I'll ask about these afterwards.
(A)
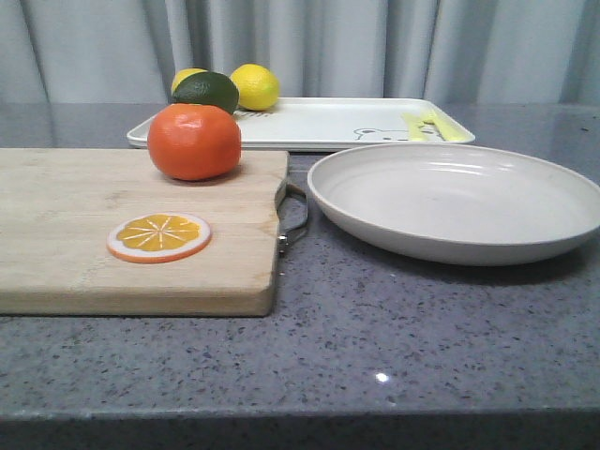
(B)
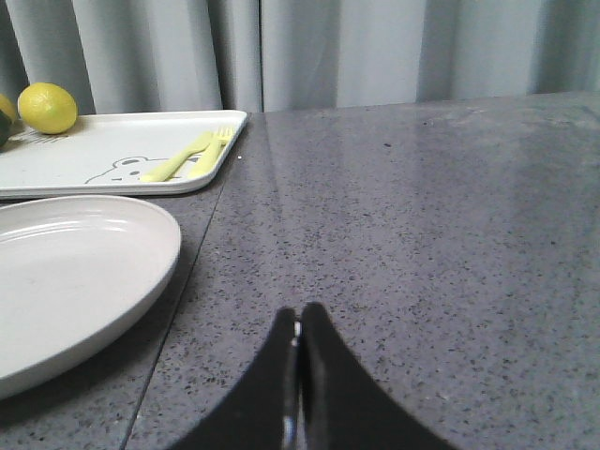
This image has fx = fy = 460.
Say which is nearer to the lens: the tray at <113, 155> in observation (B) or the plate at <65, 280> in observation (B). plate
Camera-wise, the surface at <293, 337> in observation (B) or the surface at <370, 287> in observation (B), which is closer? surface at <293, 337> in observation (B)
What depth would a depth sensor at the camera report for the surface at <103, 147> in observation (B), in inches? 21.9
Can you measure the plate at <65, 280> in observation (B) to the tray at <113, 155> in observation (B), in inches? 10.2
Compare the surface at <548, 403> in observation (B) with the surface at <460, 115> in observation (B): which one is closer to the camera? surface at <548, 403> in observation (B)
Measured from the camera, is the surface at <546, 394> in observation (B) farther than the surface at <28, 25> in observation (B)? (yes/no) no
